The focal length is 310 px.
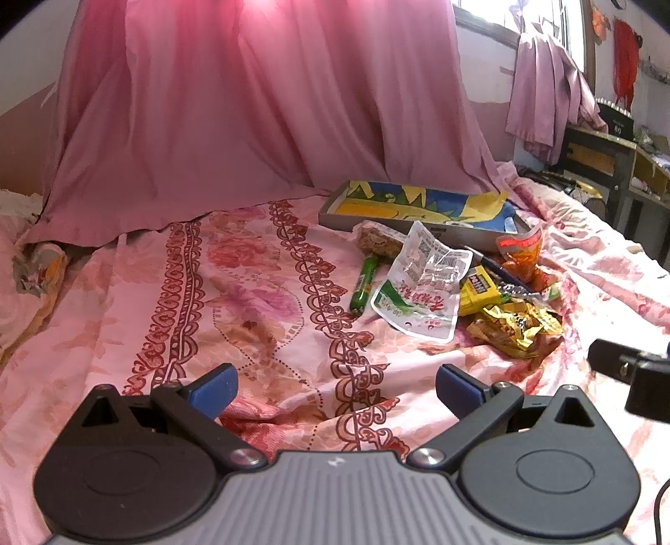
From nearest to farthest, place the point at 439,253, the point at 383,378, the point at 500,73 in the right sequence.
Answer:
the point at 383,378 < the point at 439,253 < the point at 500,73

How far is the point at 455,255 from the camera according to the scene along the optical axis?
39.0 centimetres

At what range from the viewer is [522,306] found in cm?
30.3

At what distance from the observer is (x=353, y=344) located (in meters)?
0.276

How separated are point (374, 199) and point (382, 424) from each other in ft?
1.754

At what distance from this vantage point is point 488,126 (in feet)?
2.739

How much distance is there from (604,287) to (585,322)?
163 mm

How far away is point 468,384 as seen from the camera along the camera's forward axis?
111mm

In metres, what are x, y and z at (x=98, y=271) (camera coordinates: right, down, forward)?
(-0.330, -0.026, 0.334)

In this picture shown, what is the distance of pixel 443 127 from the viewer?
720 mm

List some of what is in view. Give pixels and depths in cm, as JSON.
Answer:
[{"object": "brownish wrapped snack", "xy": [379, 241], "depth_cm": 41.6}, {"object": "green stick-shaped snack", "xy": [364, 285], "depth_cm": 36.2}, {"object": "pink floral bedsheet", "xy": [260, 302], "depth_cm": 31.0}, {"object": "pink curtain", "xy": [251, 105], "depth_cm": 58.7}]

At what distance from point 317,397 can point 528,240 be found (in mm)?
342

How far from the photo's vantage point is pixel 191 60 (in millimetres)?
490

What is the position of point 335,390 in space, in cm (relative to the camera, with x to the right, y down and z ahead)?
(-0.2, 7.6, 22.7)

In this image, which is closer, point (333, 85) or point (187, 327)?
point (187, 327)

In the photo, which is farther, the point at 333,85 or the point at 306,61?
the point at 333,85

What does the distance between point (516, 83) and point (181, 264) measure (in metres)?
1.121

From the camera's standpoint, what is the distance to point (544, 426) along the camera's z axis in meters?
0.061
